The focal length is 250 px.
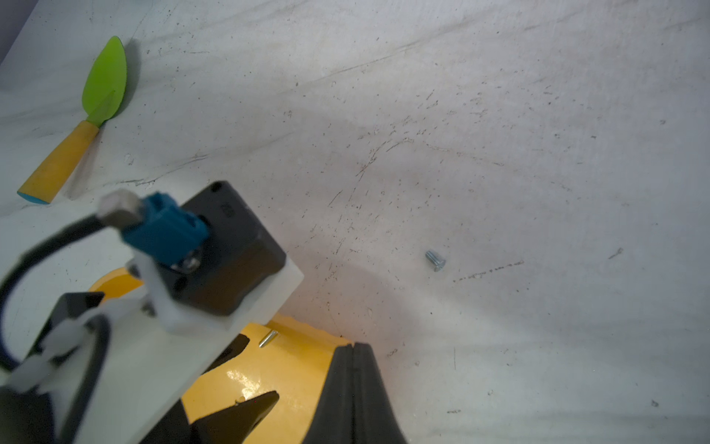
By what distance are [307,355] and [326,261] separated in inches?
2.90

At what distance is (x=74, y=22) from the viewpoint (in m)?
0.384

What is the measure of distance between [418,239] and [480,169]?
0.079m

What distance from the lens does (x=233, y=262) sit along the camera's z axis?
0.284 ft

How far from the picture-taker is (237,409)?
0.429ft

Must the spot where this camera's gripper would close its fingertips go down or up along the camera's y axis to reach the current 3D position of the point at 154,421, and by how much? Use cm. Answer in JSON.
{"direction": "down", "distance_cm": 1.9}

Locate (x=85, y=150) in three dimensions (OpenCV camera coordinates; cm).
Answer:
(-33.4, -8.0, 31.4)

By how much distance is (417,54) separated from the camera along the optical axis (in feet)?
0.824

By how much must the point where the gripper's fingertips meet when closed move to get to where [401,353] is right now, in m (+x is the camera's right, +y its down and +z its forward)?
(0.040, 0.050, 0.103)

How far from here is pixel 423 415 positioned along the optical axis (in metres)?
0.186

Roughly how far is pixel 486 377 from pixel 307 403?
141 millimetres

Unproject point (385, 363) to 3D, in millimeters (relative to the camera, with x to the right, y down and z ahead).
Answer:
(28, 108, 199)

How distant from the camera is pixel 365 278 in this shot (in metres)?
0.216

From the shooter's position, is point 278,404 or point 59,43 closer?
point 278,404

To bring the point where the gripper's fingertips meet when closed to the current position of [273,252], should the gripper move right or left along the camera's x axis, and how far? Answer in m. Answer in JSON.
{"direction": "left", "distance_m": 0.031}

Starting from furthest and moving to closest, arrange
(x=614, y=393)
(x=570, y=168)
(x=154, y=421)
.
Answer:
(x=570, y=168), (x=614, y=393), (x=154, y=421)

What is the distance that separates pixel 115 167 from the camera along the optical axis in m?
0.304

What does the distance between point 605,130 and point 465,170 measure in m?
0.112

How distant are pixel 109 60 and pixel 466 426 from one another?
0.540 metres

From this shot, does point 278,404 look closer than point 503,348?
No

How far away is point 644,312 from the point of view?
17.3 centimetres

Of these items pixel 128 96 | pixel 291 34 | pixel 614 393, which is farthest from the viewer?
pixel 128 96

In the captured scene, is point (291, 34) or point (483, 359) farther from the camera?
point (291, 34)

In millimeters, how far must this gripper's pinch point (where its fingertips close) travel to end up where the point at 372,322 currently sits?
118

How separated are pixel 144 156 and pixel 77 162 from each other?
88 millimetres

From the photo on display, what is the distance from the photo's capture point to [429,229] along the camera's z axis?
214 mm

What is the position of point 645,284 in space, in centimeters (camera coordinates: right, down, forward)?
(20.9, 4.4, 17.7)
